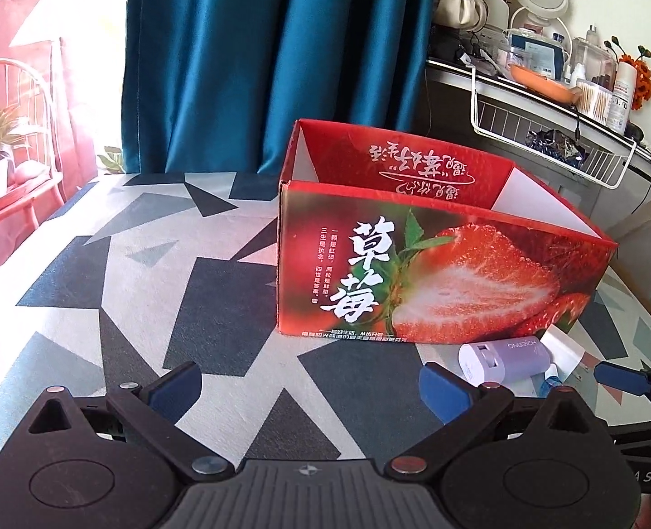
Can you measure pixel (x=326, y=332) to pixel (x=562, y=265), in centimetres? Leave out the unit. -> 21.0
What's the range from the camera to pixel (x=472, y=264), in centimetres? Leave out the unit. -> 23.3
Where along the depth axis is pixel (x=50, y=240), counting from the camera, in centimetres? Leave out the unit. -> 33.2
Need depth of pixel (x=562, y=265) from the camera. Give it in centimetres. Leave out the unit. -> 23.5
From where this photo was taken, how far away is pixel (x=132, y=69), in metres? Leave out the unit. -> 0.387
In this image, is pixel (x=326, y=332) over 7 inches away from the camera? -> Yes.
